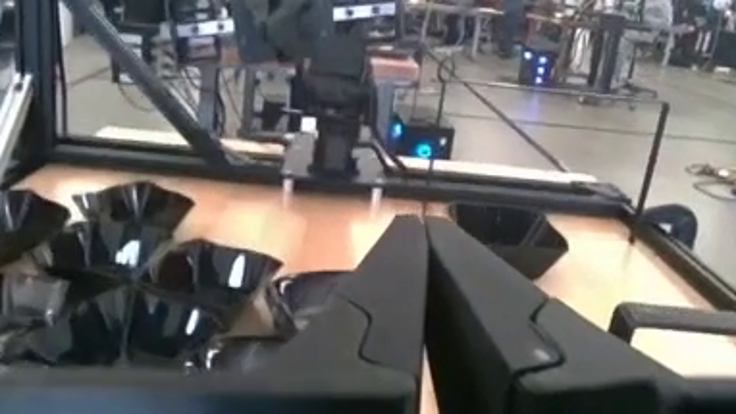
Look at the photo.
I need the depth offset of pixel x=501, y=29 relative to pixel x=24, y=316, please. I need it in m.
=> ~3.314 metres
I need the depth offset of pixel x=203, y=203 relative to pixel x=382, y=278, please. I need it in m.
=> ~0.606 metres
I need the depth offset of pixel x=14, y=241 relative to pixel x=112, y=293, please. I need it in m.
=> ~0.081 metres
So how far away from us is pixel x=43, y=310 in this picture in m?
=> ~0.444 metres
Distance from pixel x=24, y=316 to pixel x=501, y=29 in m?
=> ~3.669 metres
How much distance lies between pixel x=14, y=241 and pixel x=203, y=203, point to point in m?
=> ~0.205 metres
